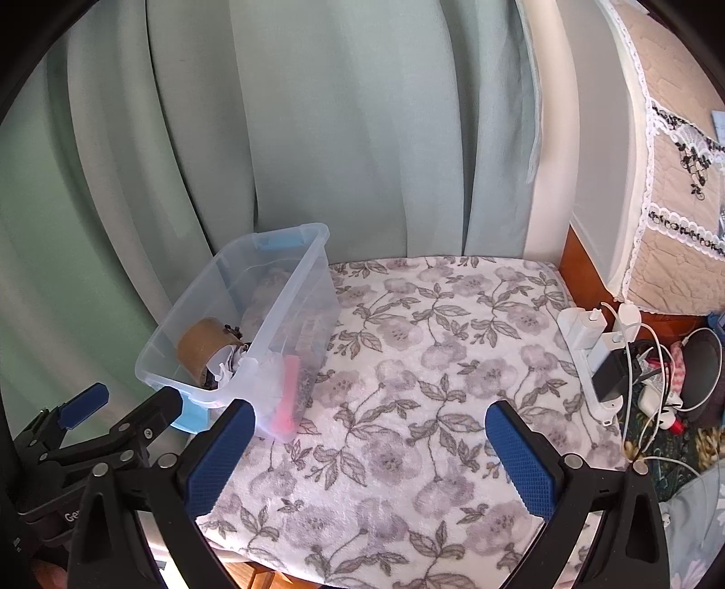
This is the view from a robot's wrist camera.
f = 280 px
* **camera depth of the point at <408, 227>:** 48.4cm.
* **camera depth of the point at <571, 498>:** 4.7cm.
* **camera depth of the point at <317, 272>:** 38.7cm.
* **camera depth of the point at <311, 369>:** 39.2cm.
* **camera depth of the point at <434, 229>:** 48.2cm.
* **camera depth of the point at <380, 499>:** 27.0cm.
